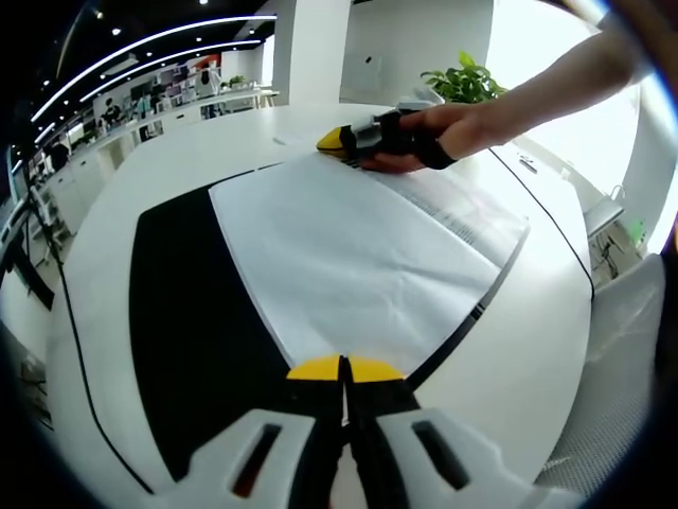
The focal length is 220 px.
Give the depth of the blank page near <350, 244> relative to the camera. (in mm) 191
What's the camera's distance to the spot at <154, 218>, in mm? 203
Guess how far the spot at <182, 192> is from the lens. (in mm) 247
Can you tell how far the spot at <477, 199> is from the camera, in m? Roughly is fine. 0.27
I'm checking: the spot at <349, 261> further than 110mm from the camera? yes
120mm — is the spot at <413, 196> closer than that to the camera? no
